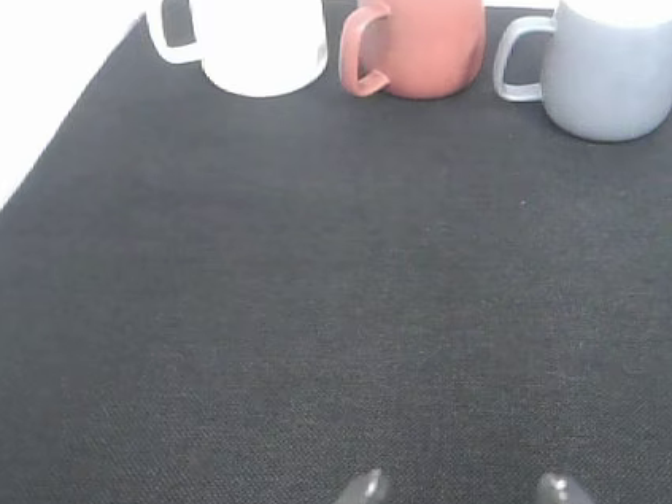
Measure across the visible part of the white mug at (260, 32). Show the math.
Physical size ≈ 11.8 cm
Edges: (150, 32), (324, 32)
Apparent size = 324 - 150 = 174 px
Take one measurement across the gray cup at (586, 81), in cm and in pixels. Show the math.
Physical size ≈ 7.4 cm
Edges: (581, 136), (592, 19)
Apparent size = sqrt((592 - 581)^2 + (136 - 19)^2) = 118 px
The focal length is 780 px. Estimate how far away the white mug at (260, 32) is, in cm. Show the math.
Distance = focal length * physical size / apparent size = 780 * 11.8 / 174 = 52.9 cm
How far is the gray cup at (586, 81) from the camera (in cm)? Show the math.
Distance = focal length * physical size / apparent size = 780 * 7.4 / 118 = 48.9 cm
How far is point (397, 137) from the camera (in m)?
0.52
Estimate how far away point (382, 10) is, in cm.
51.1
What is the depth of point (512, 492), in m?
0.33
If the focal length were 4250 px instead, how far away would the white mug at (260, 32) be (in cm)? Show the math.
Distance = focal length * physical size / apparent size = 4250 * 11.8 / 174 = 288.2 cm
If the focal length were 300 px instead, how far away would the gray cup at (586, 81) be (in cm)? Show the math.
Distance = focal length * physical size / apparent size = 300 * 7.4 / 118 = 18.8 cm
